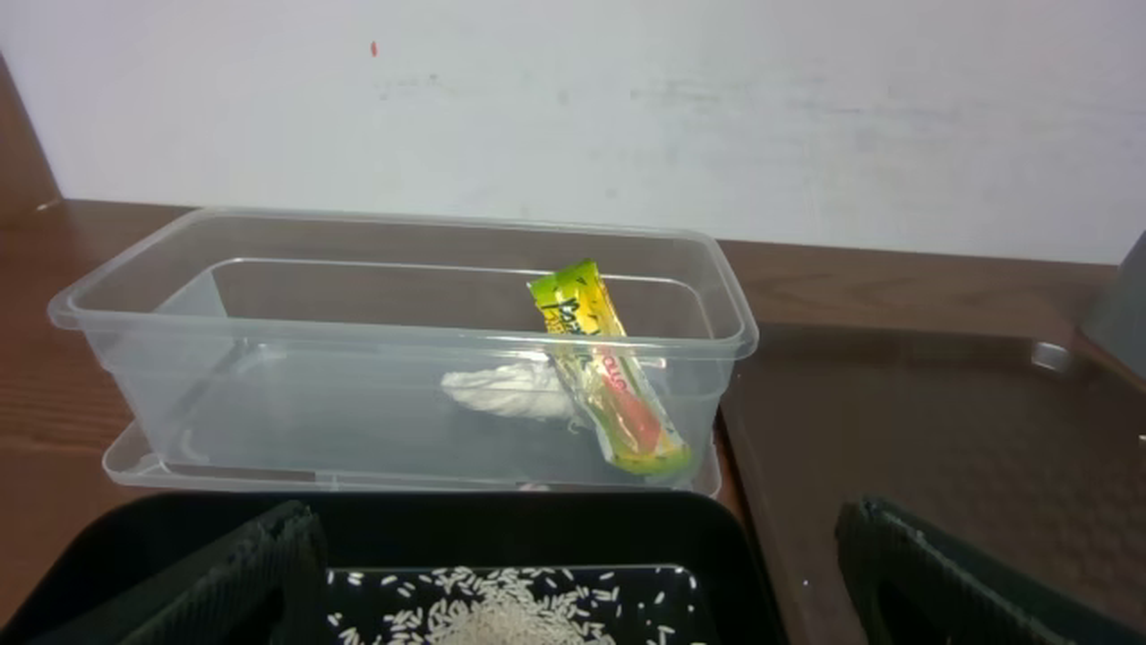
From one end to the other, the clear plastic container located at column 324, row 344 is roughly 0.286 meters.
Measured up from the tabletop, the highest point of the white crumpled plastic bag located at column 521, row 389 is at 0.090 meters.
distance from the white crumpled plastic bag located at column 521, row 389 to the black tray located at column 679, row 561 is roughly 0.111 meters
